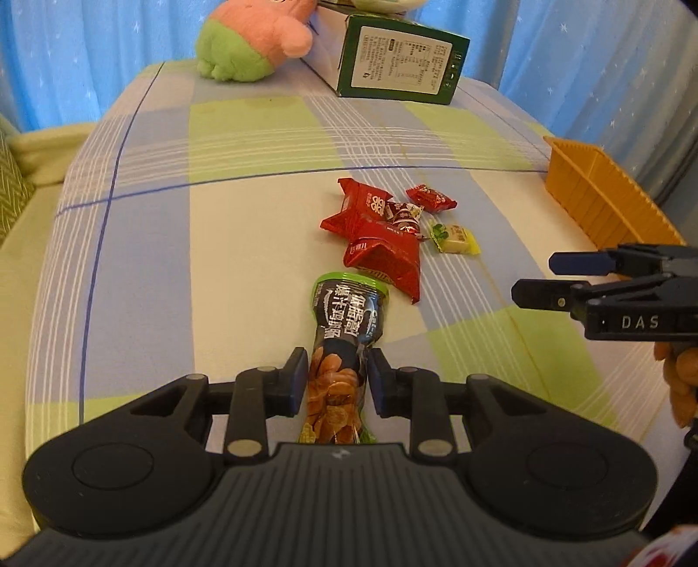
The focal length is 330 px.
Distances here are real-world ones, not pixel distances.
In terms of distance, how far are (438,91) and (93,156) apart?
1.588ft

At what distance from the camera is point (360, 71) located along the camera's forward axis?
37.9cm

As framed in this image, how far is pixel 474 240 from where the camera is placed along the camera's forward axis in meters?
0.258

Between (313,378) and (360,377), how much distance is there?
0.022 metres

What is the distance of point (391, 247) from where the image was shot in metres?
0.200

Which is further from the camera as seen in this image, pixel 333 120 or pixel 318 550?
pixel 333 120

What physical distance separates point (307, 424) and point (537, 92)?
101.6 centimetres

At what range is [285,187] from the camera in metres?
0.265

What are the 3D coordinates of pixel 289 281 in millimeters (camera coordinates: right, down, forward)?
(-33, 4, 210)

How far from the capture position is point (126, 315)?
173 millimetres

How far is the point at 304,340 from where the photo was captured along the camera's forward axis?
0.187 meters

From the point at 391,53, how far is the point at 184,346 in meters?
0.429

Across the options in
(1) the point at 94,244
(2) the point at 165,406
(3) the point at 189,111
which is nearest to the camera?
(2) the point at 165,406

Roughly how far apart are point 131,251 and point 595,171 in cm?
62.8

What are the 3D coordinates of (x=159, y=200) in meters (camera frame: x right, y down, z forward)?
(-0.149, -0.062, 0.234)

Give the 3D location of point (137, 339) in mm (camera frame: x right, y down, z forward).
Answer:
(-122, 38, 166)

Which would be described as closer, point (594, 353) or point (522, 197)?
point (594, 353)

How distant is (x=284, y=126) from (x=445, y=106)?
28.8 centimetres

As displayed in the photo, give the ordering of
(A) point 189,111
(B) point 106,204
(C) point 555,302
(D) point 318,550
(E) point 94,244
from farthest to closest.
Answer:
(A) point 189,111 → (B) point 106,204 → (E) point 94,244 → (C) point 555,302 → (D) point 318,550

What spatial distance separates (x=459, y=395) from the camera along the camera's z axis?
9.2 centimetres

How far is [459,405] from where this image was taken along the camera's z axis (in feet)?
0.299

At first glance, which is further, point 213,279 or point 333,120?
point 333,120

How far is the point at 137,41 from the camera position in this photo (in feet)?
1.811
